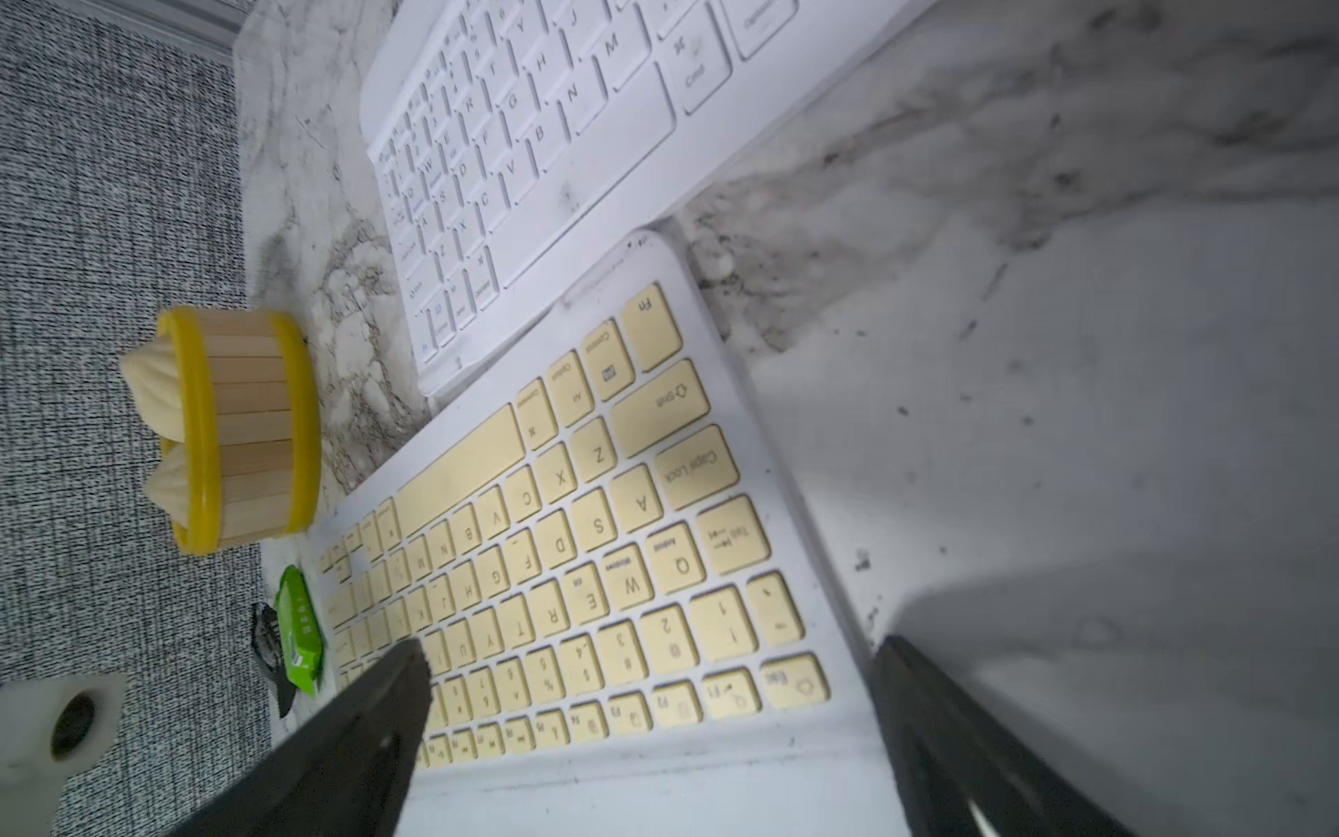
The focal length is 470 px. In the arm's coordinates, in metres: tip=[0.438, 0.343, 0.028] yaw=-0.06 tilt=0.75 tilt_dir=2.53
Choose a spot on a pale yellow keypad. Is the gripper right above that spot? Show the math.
Pale yellow keypad: at (574, 405)
Where the gripper would land: (707, 636)
Offset right in the picture ≈ -0.046 m
Offset up in the picture ≈ 0.047 m
Picture right, in the arm's axes = (cos(yaw), sin(yaw)) = (cos(-0.06), sin(-0.06)) = (0.998, -0.060)
Picture up, in the arm's axes = (-sin(yaw), cos(yaw)) = (0.060, 0.998)
Move = offset right * picture right + offset up * picture up = -0.046 * (0.998, -0.060) + 0.047 * (0.060, 0.998) = (-0.043, 0.050) m
Target = tip + move = (0.438, 0.343) + (-0.043, 0.050) = (0.395, 0.393) m
Distance to move = sqrt((-0.043)^2 + 0.050^2) = 0.066 m
Lined up (within 0.02 m)? 0.066 >= 0.02, so no
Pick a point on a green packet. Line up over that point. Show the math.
Green packet: at (300, 632)
Where the gripper would land: (707, 636)
Offset right in the picture ≈ -0.322 m
Offset up in the picture ≈ -0.113 m
Picture right, in the arm's axes = (cos(yaw), sin(yaw)) = (cos(-0.06), sin(-0.06)) = (0.998, -0.060)
Picture up, in the arm's axes = (-sin(yaw), cos(yaw)) = (0.060, 0.998)
Move = offset right * picture right + offset up * picture up = -0.322 * (0.998, -0.060) + (-0.113) * (0.060, 0.998) = (-0.328, -0.093) m
Target = tip + move = (0.438, 0.343) + (-0.328, -0.093) = (0.110, 0.250) m
Distance to move = sqrt((-0.328)^2 + (-0.093)^2) = 0.341 m
Lined up to begin with (within 0.02 m)? 0.341 >= 0.02, so no
